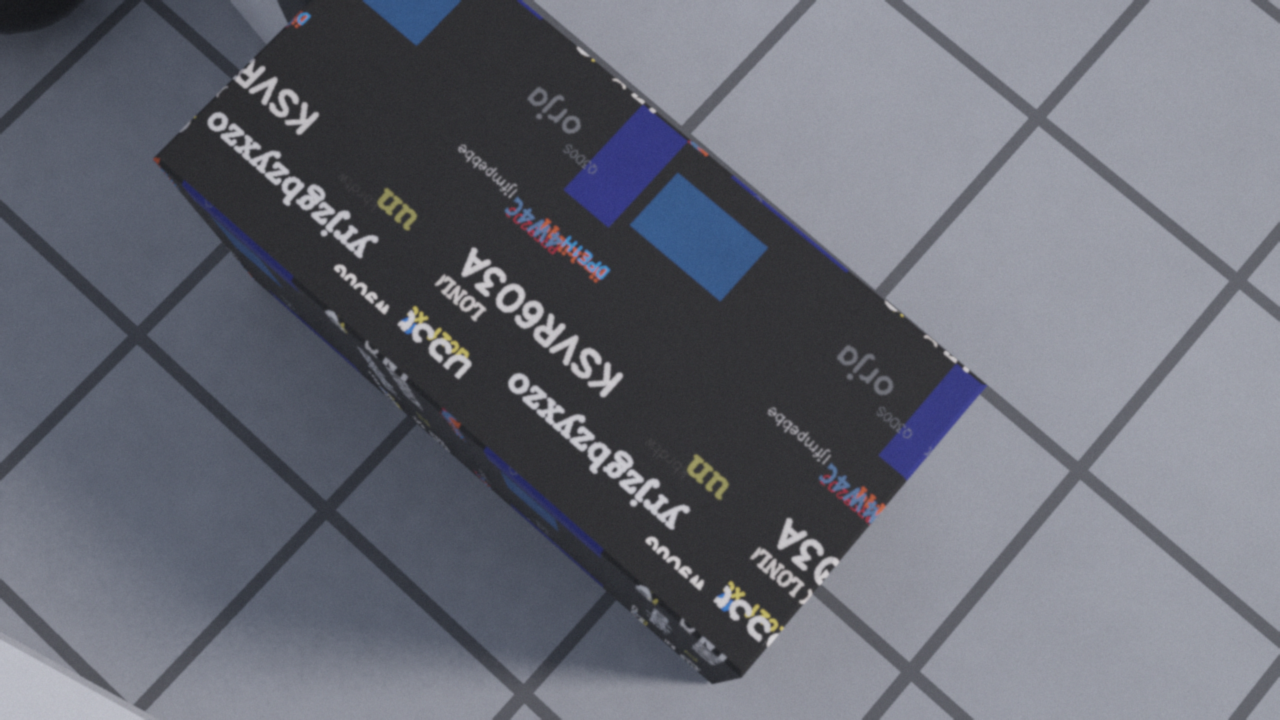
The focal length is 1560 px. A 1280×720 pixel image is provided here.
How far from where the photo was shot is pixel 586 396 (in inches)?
9.85

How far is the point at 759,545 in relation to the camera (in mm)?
245

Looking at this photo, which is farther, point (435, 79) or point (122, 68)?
point (122, 68)

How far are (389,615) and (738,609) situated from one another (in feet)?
0.327

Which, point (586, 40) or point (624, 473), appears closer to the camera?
point (624, 473)

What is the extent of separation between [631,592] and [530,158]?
2.97 inches

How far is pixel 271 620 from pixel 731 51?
0.157 metres

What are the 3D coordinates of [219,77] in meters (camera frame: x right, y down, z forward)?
(-0.092, -0.062, 0.341)

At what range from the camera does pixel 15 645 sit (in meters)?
0.308

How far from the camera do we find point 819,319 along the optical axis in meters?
0.254

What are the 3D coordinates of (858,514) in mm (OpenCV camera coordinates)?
(35, 24, 247)

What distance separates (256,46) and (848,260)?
138 millimetres

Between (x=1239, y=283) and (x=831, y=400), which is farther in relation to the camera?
(x=1239, y=283)

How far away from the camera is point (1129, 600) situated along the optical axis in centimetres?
32.0

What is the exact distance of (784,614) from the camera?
24.3 cm

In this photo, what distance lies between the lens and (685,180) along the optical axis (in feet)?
0.848

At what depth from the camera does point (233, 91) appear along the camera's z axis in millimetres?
260

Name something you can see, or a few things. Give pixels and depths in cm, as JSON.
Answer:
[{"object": "box", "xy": [573, 305], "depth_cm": 25.3}]
